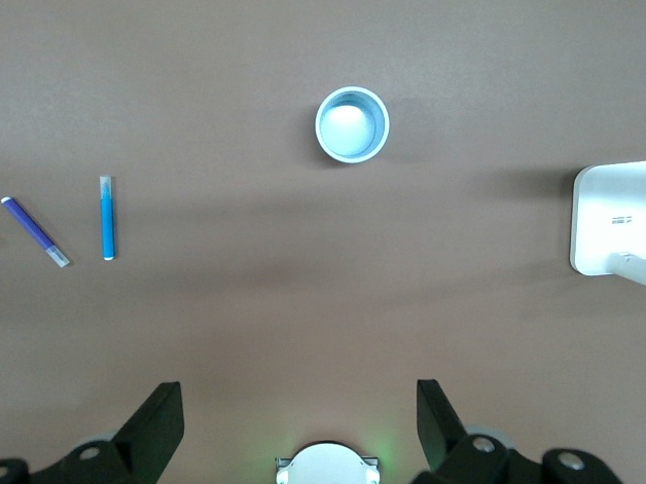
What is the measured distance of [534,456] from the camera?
0.709m

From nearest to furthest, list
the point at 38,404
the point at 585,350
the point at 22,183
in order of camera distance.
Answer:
1. the point at 22,183
2. the point at 585,350
3. the point at 38,404

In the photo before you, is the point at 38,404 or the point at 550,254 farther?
the point at 38,404

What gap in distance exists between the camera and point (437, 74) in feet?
1.818

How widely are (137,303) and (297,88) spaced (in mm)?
428

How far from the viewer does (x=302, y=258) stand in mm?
628

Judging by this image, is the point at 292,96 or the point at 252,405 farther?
the point at 252,405

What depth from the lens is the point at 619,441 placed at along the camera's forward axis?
696 millimetres

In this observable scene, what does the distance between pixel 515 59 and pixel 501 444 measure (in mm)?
582

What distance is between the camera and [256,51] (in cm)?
55.4

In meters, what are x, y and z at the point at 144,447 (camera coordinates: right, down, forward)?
(-0.053, 0.062, 0.119)

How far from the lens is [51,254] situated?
0.626m

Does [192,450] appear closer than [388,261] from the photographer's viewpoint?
No

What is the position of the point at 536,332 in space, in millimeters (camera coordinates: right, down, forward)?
(352, 149, 648)

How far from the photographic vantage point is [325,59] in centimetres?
55.4

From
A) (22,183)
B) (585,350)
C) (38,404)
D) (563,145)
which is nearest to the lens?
(563,145)

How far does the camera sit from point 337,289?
0.639 meters

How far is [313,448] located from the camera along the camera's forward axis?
0.706 meters

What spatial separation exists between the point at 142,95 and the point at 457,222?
50.1 cm

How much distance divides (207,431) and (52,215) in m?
0.449

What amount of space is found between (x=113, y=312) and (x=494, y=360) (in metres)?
0.641

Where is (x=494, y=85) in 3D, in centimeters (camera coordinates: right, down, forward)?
(24.1, -22.0, 55.6)

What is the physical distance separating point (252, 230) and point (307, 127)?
0.176 meters
